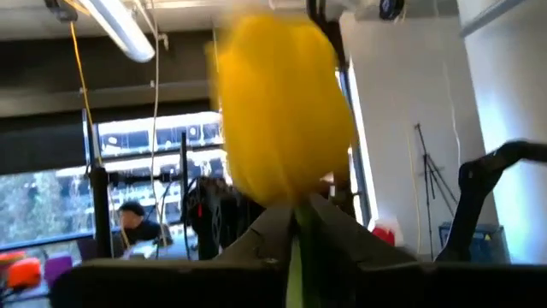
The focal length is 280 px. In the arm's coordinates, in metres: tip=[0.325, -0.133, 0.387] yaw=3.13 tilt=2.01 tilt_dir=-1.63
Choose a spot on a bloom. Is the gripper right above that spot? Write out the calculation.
Bloom: at (282, 111)
Spot straight below the gripper: (301, 205)
Error right in the picture ≈ -0.004 m
Error up in the picture ≈ -0.007 m, after correcting for the viewing angle (in raw pixels, the point is above the landing spot)
Picture right, in the arm's axes = (cos(yaw), sin(yaw)) = (cos(3.13), sin(3.13)) = (-1.000, 0.012)
Picture up, in the arm's axes = (-sin(yaw), cos(yaw)) = (-0.012, -1.000)
Move = error right * picture right + error up * picture up = -0.004 * (-1.000, 0.012) + (-0.007) * (-0.012, -1.000) = (0.004, 0.007) m
Target = tip + move = (0.325, -0.133) + (0.004, 0.007) = (0.329, -0.126) m
Length of the move = sqrt(0.004^2 + 0.007^2) = 0.008 m
Lined up (within 0.02 m)? 0.008 < 0.02, so yes
